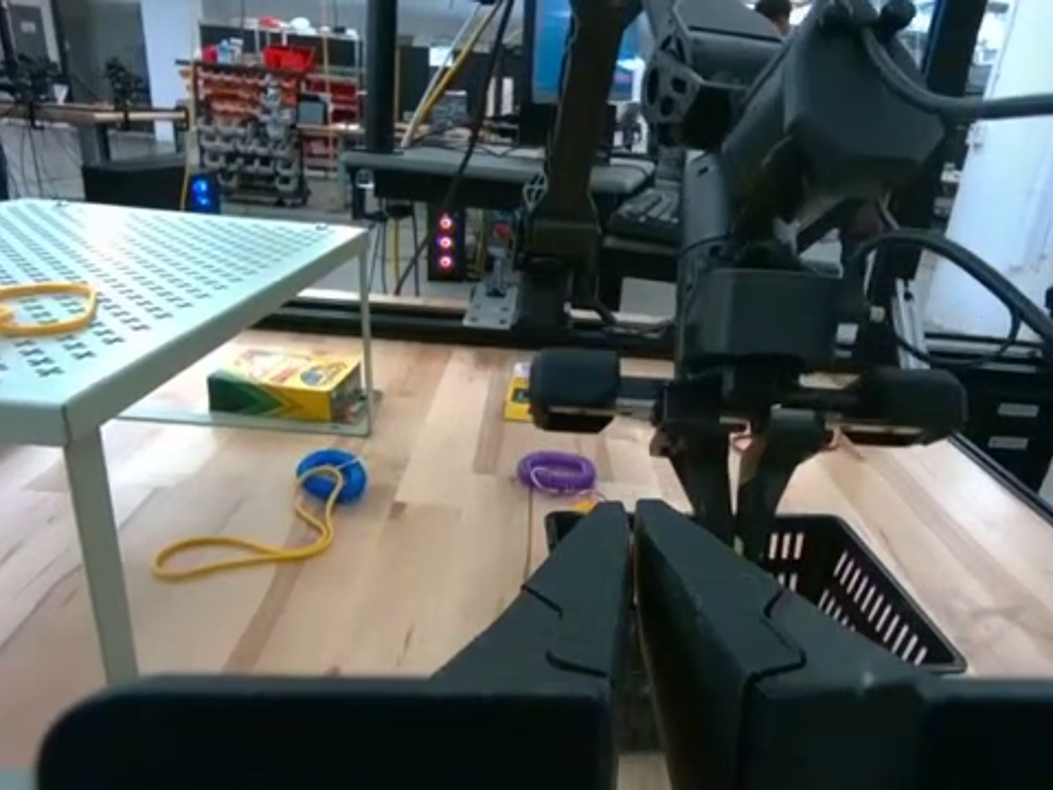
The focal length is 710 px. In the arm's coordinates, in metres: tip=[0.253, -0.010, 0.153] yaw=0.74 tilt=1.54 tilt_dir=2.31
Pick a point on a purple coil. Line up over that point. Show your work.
Purple coil: pixel (558, 472)
Spot straight below the gripper: below the picture
Error right in the picture ≈ -0.004 m
Error up in the picture ≈ 0.353 m
Picture right, in the arm's axes = (cos(yaw), sin(yaw)) = (cos(0.74), sin(0.74)) = (0.738, 0.674)
Picture up, in the arm's axes = (-sin(yaw), cos(yaw)) = (-0.674, 0.738)
Move = error right · picture right + error up · picture up = -0.004 · (0.738, 0.674) + 0.353 · (-0.674, 0.738) = (-0.241, 0.258) m
New position = tip + move = (0.253, -0.010) + (-0.241, 0.258) = (0.012, 0.248) m
Length of the move = √((-0.241)² + 0.258²) = 0.353 m
Lined up to begin with (within 0.02 m)? 0.353 ≥ 0.02, so no
